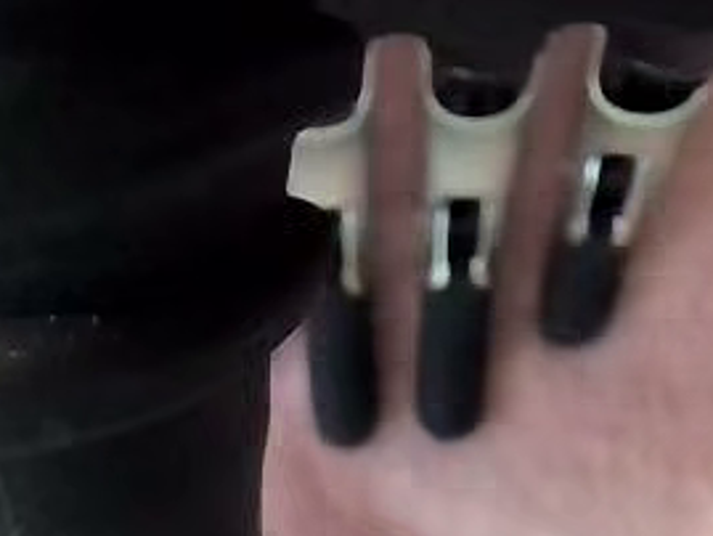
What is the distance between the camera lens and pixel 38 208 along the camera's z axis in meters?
0.043

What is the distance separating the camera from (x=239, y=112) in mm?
51

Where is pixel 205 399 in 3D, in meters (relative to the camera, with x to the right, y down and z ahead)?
(-0.010, 0.008, 0.051)

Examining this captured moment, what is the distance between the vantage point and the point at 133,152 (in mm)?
45

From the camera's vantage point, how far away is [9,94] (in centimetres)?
4.2

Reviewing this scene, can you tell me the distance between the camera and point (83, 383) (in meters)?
0.046

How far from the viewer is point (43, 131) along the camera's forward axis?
0.042 meters

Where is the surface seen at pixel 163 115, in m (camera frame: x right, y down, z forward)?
(-0.010, -0.008, 0.046)

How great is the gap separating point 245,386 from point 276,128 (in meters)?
0.017

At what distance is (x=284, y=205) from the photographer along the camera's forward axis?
0.057 metres

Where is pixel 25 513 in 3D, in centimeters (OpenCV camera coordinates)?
(-2.1, 1.6, 5.0)

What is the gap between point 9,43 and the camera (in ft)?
0.134

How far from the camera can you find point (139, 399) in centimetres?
4.8
